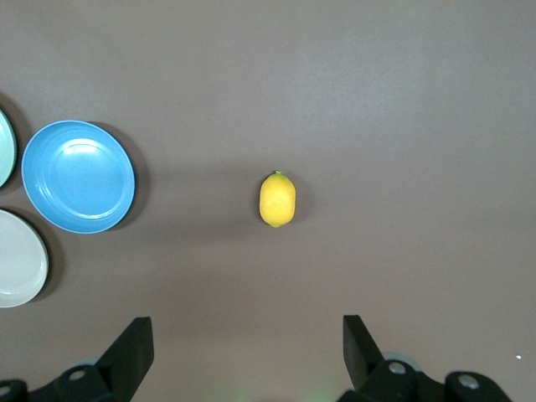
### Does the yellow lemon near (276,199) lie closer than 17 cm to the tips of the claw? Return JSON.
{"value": false}

